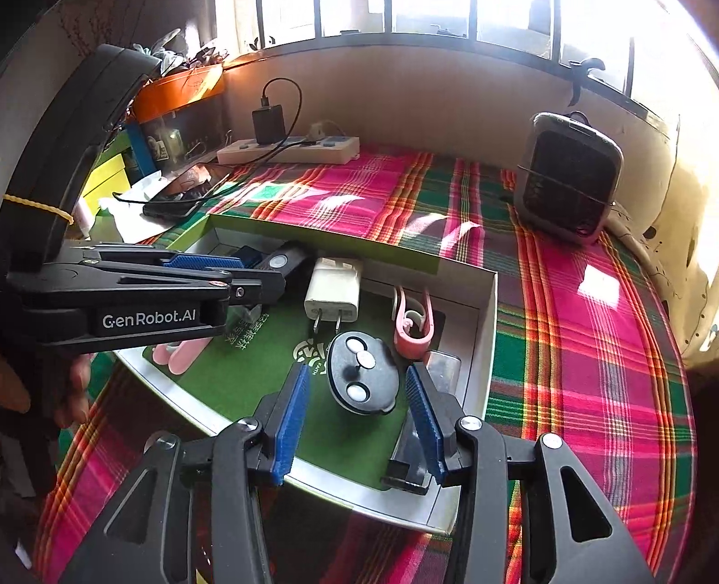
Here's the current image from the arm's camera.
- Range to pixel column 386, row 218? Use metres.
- 0.269 m from the camera.
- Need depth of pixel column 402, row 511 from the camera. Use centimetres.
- 10.1 cm, roughly.
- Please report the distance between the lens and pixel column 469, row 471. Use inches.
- It's about 2.5 in away.
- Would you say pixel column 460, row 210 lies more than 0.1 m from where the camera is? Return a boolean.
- True
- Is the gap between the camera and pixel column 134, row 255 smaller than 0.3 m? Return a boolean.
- True
